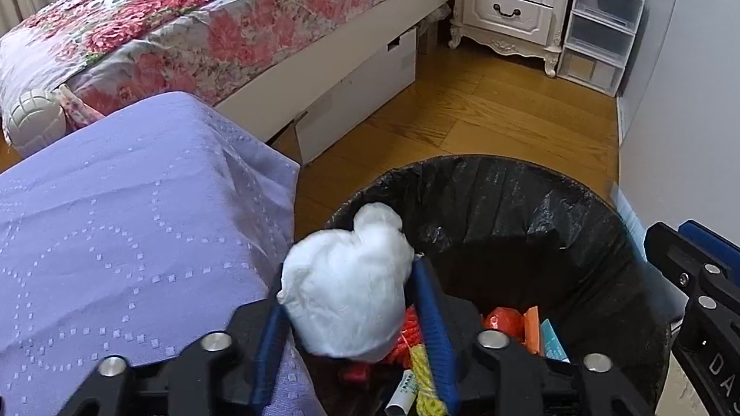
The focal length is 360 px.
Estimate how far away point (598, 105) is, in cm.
128.8
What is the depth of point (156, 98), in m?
0.27
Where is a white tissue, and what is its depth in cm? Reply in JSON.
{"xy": [343, 280], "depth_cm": 9.2}
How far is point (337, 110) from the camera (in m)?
1.10
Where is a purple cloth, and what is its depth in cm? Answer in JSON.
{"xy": [127, 240], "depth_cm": 16.2}
